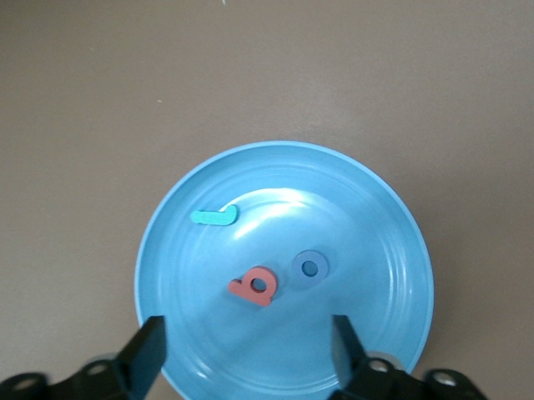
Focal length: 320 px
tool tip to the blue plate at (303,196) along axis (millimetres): 72
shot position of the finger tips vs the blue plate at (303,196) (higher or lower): lower
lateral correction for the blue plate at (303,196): right
